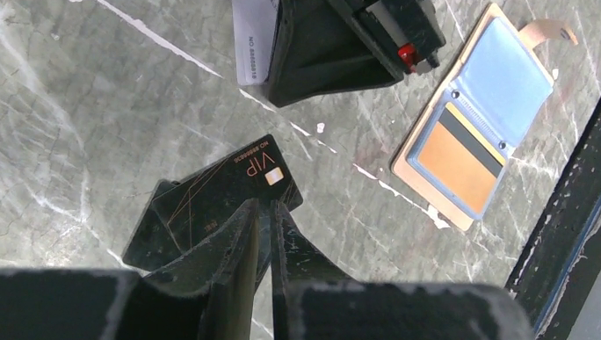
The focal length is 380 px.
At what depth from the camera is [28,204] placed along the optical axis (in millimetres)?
193

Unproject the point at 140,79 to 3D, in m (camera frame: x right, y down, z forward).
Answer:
(-0.090, -0.051, 0.206)

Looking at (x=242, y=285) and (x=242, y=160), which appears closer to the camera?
(x=242, y=285)

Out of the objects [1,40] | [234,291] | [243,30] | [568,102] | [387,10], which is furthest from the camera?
[568,102]

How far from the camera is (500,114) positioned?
321 millimetres

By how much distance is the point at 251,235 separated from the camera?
0.374 feet

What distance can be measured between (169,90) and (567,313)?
45.8 centimetres

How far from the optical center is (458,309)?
3.3cm

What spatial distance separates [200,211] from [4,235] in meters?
0.103

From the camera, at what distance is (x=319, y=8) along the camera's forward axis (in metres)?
0.163

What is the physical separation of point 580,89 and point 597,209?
0.433 feet

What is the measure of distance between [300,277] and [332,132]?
0.637 feet

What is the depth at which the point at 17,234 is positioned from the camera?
0.193 m

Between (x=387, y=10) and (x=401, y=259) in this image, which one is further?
(x=401, y=259)

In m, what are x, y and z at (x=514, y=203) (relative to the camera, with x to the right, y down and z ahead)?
(0.197, 0.031, 0.360)

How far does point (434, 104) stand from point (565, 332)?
31.7 cm

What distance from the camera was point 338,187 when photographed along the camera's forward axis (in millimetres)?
274

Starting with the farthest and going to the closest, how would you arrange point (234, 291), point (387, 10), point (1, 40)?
1. point (1, 40)
2. point (387, 10)
3. point (234, 291)

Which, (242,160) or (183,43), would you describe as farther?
(242,160)

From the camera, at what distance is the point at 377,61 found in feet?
0.618

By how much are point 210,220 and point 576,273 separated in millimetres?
397

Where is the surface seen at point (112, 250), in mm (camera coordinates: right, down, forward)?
(-110, 47, 215)

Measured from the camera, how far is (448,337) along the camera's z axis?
0.103 feet
